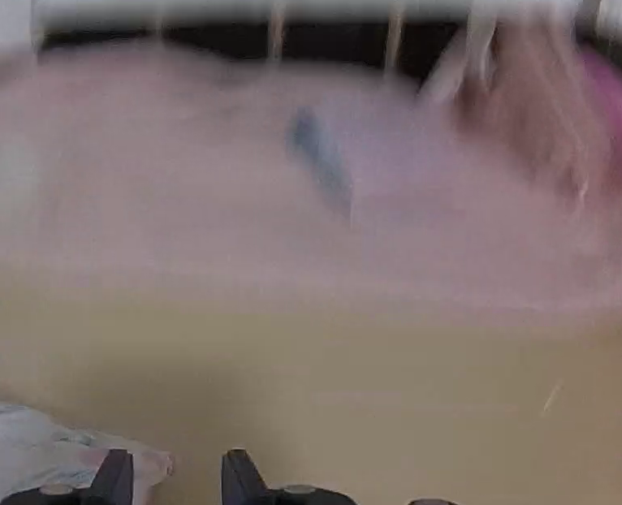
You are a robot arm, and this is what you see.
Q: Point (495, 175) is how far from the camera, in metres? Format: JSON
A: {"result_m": 0.609}
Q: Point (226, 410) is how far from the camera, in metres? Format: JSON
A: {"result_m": 0.382}
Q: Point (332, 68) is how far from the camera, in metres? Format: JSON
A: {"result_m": 0.668}
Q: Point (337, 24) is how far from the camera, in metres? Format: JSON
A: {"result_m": 0.619}
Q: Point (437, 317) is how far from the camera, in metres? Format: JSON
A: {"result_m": 0.462}
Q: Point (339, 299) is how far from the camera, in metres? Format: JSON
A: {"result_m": 0.472}
